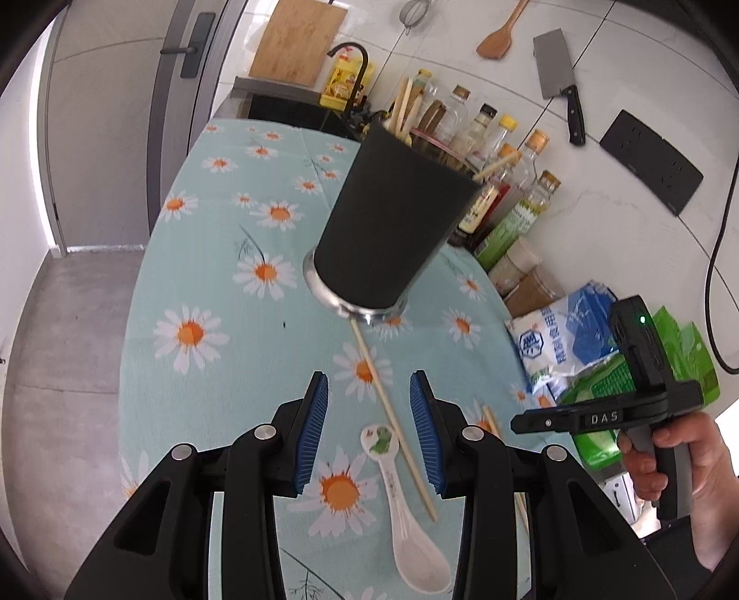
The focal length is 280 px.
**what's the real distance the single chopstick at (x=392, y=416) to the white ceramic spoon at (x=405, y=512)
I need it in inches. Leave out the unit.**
3.2

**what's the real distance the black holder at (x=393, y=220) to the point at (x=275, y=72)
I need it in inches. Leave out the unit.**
40.3

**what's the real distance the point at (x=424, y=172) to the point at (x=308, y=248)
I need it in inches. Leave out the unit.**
6.9

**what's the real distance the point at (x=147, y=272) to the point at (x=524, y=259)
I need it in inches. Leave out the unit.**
18.6

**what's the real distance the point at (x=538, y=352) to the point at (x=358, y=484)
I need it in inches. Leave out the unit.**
11.2

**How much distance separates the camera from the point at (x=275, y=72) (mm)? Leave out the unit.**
731

